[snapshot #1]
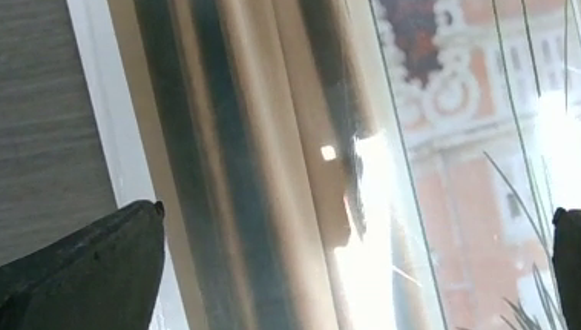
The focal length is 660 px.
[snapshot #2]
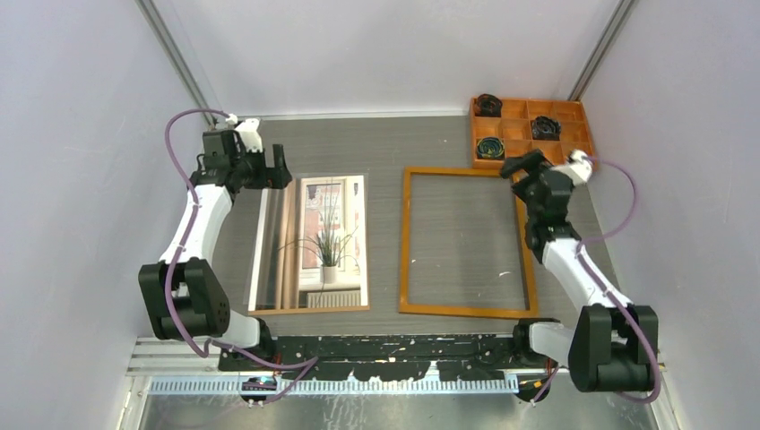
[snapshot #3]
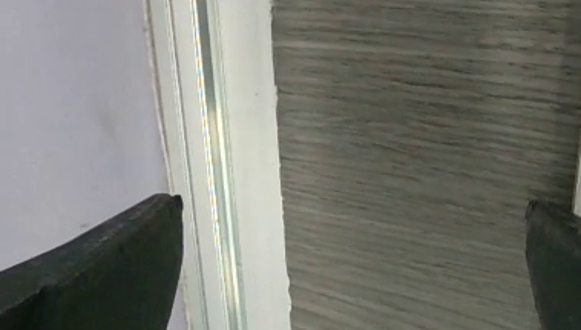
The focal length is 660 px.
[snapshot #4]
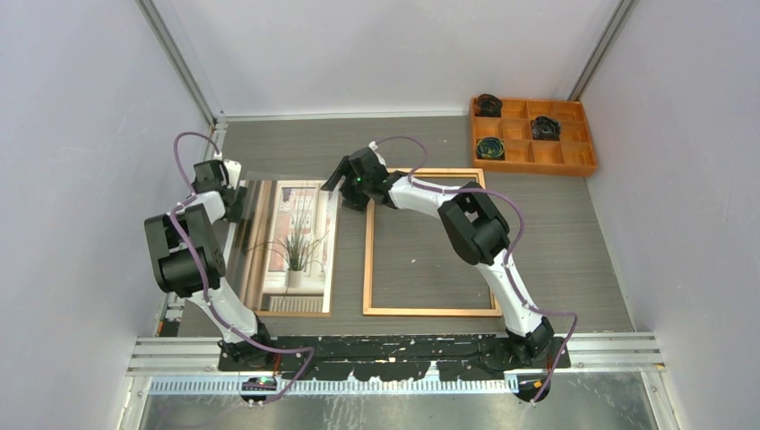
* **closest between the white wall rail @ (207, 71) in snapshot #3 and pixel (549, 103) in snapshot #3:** pixel (549, 103) in snapshot #3
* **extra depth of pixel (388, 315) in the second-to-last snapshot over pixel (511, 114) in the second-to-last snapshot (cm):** 4
